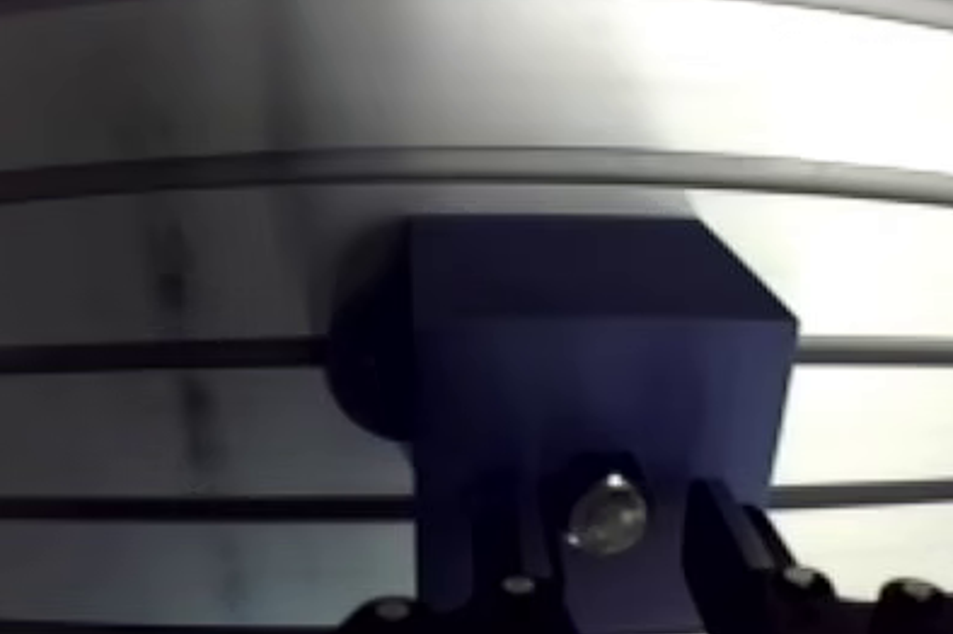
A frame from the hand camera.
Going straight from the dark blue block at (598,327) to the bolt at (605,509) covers 1.4 inches.
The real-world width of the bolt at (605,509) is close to 0.7 inches.
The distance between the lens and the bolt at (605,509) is 7.0 inches.
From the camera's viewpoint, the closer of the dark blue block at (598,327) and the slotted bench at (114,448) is the dark blue block.
